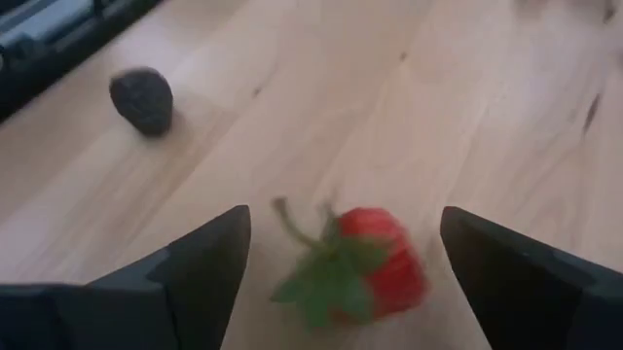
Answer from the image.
Q1. how far away is the dark berry at x=143, y=97 from the camera in this shot
I need it in centimeters. Format: JSON
A1. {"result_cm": 12}

Q2. closer to camera: pixel x=255, y=258 or pixel x=268, y=23? Format: JSON
A2. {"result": "pixel x=255, y=258"}

Q3. I need the actual distance from pixel x=168, y=271 to the red strawberry at x=375, y=262, not the on-screen one. I need it in centimeters. Format: JSON
A3. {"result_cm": 5}

